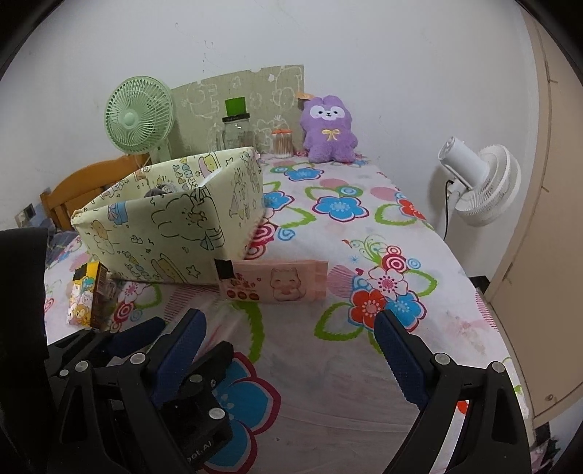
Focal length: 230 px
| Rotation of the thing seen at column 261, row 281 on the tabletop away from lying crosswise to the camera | 4 deg |
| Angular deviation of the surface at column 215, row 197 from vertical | 4 deg |
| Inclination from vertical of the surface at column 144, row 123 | 10 deg |
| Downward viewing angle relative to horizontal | 33 deg |
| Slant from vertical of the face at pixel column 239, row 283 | 6 deg |
